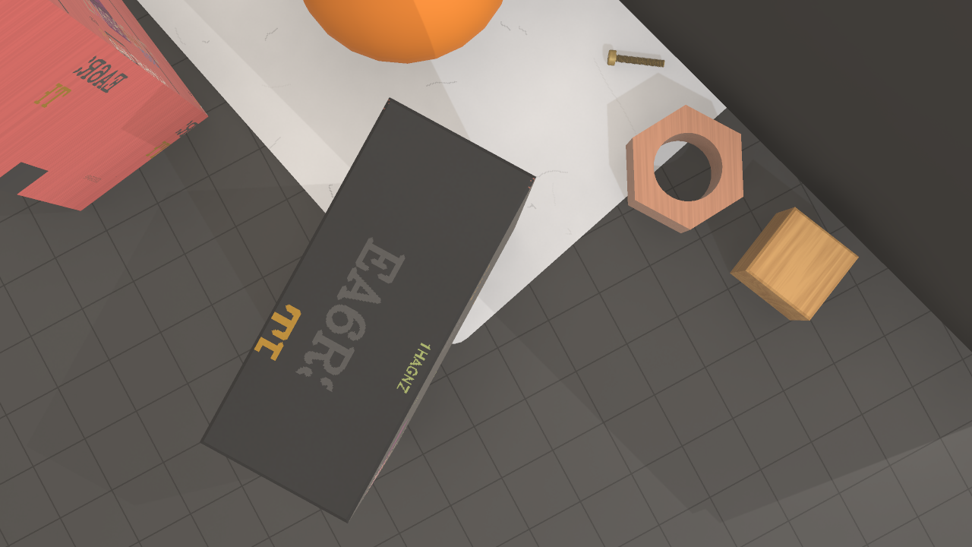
Distance (the cube at (794, 264), the bolt at (632, 60))	4 in
depth of the bolt at (632, 60)	17 in
the box at (370, 311) depth estimate	11 in
depth to the cube at (794, 264)	16 in
the nut at (718, 157) distance from viewpoint	17 in
point (653, 195) depth value	17 in
spatial distance point (414, 11) to the nut at (718, 157)	5 in
